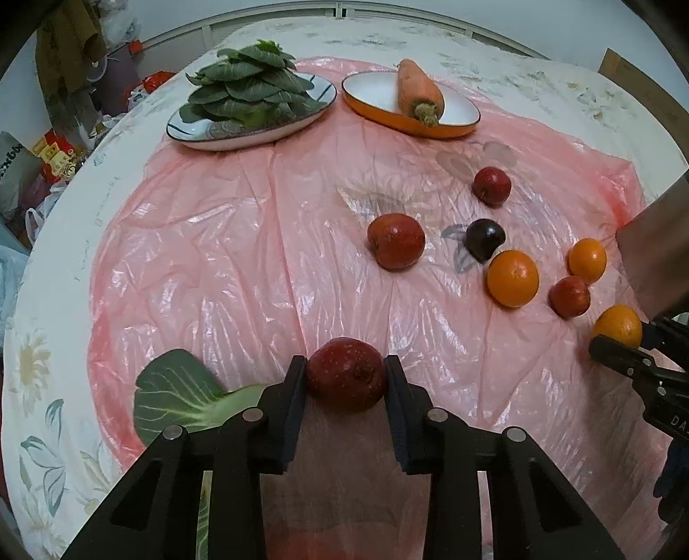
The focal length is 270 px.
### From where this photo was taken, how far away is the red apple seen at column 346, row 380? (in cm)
9.2

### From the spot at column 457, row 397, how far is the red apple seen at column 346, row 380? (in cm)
7.2

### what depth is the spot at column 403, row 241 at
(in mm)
146

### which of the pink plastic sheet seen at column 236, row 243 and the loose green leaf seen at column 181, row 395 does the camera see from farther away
pink plastic sheet

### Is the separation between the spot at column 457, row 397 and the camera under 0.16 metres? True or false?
True.

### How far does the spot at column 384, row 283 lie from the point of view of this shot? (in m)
0.154

